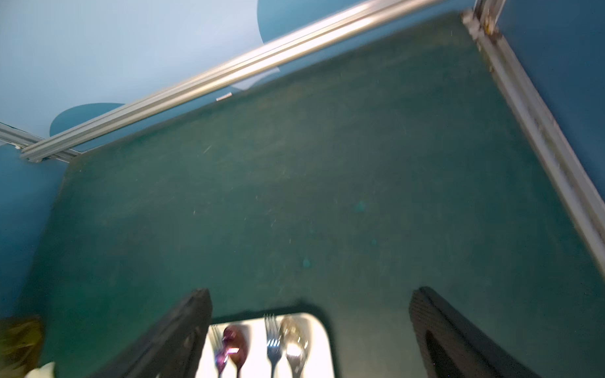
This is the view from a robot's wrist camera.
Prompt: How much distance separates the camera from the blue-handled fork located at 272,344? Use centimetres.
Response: 33.3

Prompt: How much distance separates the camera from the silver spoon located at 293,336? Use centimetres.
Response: 32.7

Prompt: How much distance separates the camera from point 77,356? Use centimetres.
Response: 46.5

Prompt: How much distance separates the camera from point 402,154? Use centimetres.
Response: 35.7

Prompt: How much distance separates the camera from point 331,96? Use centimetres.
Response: 44.5

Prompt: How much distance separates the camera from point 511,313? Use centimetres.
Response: 25.5

